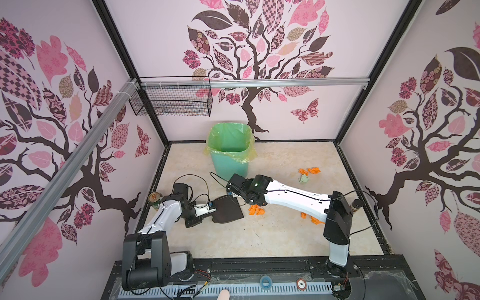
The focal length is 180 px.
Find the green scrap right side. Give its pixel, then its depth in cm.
(304, 178), 103.0 cm
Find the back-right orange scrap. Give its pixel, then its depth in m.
(315, 170), 1.078 m
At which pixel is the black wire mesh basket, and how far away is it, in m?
(193, 100), 0.814 m
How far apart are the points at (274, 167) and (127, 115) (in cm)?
82.8
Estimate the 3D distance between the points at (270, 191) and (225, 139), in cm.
55.8
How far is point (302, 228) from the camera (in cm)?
87.7
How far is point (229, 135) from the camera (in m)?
1.029
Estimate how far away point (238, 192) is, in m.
0.614
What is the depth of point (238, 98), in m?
1.043
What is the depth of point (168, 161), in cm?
114.1
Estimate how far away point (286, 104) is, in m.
1.077
